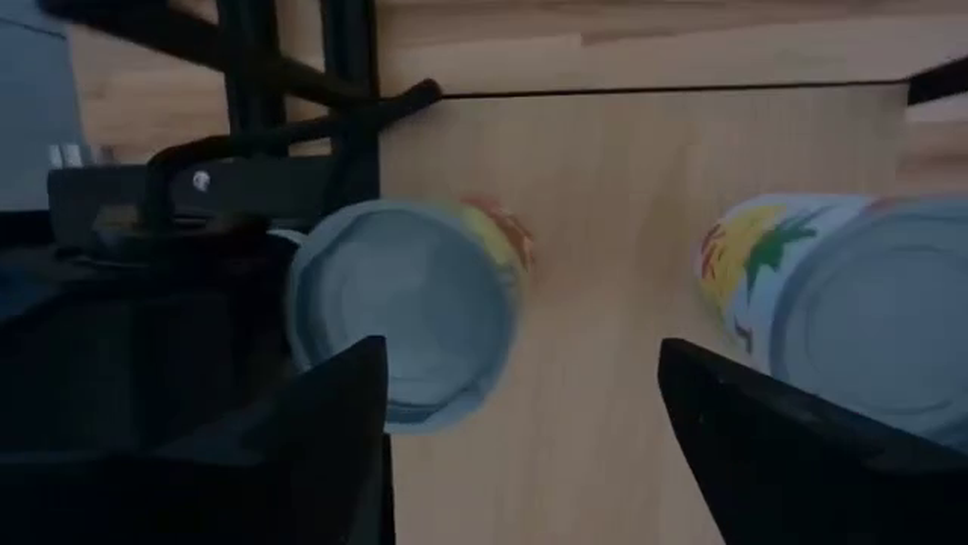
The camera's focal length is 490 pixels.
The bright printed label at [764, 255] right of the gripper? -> Yes
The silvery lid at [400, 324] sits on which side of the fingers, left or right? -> Left
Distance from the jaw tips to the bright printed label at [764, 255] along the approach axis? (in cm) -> 2.9 cm
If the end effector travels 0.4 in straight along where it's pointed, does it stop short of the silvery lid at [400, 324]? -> Yes
